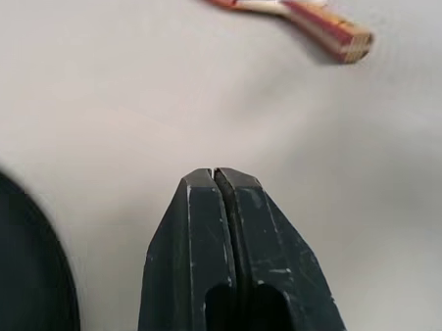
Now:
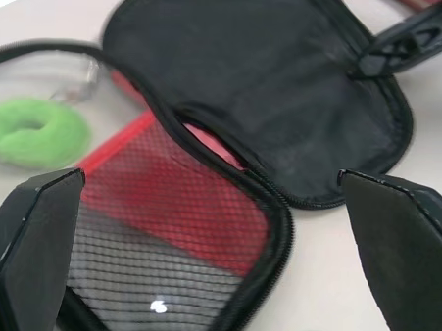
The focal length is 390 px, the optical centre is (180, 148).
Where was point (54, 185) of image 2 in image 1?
on the gripper
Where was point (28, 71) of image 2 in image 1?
out of view
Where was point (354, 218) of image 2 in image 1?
on the gripper
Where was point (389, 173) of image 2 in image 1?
hidden
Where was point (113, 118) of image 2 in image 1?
out of view
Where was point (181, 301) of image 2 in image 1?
out of view
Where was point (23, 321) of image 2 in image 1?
on the gripper
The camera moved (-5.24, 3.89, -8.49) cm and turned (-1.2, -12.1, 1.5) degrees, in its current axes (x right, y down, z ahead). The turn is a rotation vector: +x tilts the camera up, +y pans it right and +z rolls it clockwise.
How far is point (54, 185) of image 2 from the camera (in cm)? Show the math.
Same point in image 1: it moves with the camera, so can't triangulate
Estimated depth ≈ 8.3 cm
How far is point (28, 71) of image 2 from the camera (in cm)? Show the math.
Same point in image 1: out of view, so can't triangulate
Estimated depth ≈ 31.5 cm
